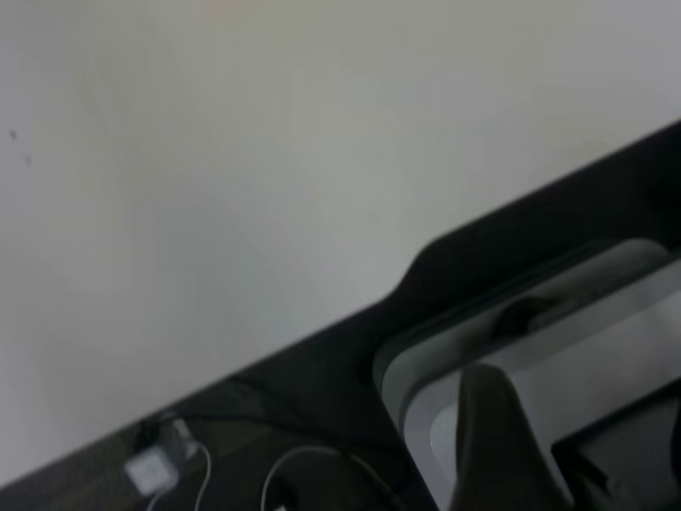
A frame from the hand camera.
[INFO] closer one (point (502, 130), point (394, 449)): point (502, 130)
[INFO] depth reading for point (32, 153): 485 mm
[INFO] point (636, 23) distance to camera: 520 mm
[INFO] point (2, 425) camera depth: 497 mm
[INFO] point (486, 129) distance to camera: 516 mm
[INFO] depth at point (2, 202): 485 mm
